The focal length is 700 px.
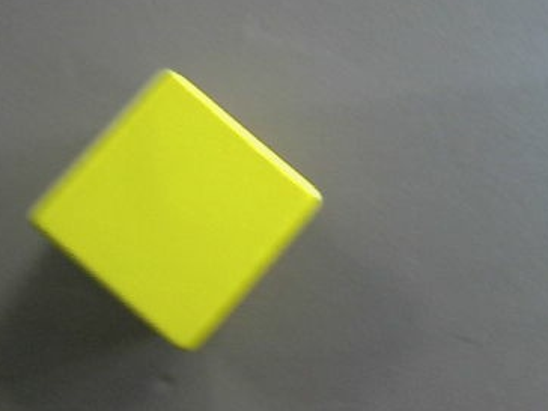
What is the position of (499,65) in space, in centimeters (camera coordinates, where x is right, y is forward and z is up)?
(7.2, 23.1, 4.5)

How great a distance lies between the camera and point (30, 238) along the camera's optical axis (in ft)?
0.679

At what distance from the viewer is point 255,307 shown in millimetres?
216

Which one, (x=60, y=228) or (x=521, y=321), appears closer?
(x=60, y=228)

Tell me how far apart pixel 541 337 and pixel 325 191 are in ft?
0.266

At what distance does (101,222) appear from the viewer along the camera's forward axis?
16.1 centimetres

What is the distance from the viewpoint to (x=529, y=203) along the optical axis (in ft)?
0.754

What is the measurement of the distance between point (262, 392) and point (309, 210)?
72mm

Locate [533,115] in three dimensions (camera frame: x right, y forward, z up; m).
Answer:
(0.082, 0.232, 0.029)

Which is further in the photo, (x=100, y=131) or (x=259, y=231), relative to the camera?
(x=100, y=131)

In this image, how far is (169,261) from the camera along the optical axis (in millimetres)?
163

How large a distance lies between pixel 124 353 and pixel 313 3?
0.406ft

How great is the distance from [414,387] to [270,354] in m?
0.046

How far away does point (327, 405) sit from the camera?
217 mm

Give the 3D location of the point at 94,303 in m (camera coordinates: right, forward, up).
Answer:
(-0.054, 0.209, -0.030)

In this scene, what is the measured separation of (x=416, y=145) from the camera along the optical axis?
226 millimetres

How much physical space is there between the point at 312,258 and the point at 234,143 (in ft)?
0.211

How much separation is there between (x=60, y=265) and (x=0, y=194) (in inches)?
1.11

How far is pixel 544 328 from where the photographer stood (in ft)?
0.750

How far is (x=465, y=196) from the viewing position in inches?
8.94
